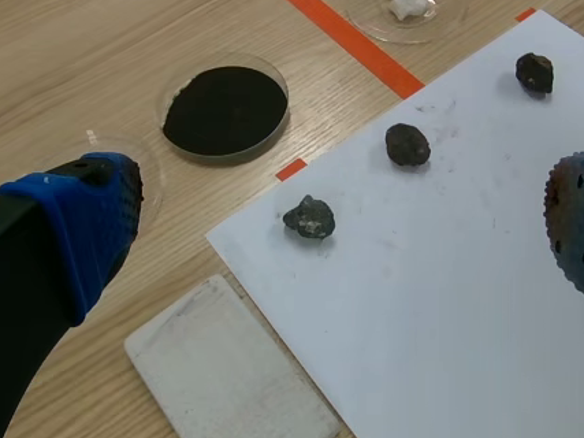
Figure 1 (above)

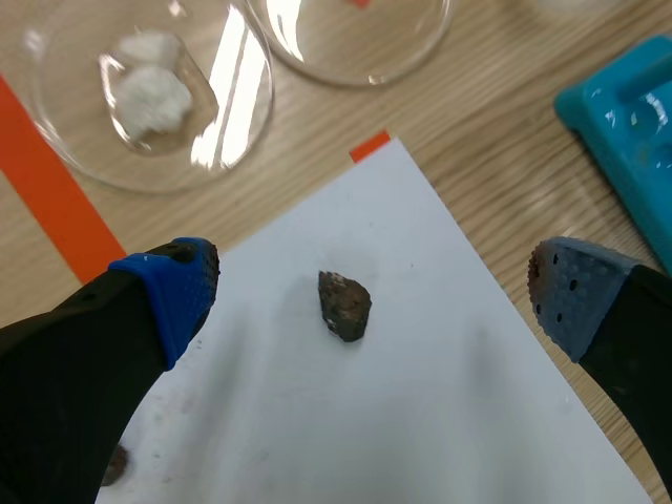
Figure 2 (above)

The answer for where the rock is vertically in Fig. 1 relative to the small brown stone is down.
